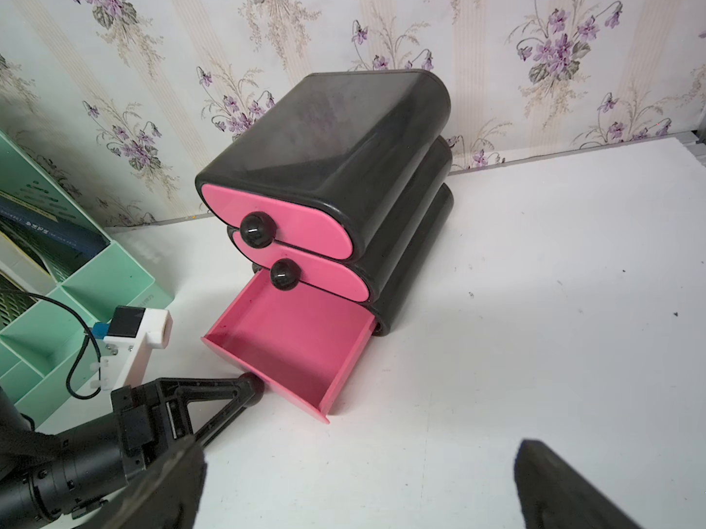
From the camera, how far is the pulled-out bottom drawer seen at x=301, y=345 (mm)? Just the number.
377

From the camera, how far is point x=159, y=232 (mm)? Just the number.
613

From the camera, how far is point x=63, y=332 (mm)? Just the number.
445

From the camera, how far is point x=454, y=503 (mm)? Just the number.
258

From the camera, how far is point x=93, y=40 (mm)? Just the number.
459

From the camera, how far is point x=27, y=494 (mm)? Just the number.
219

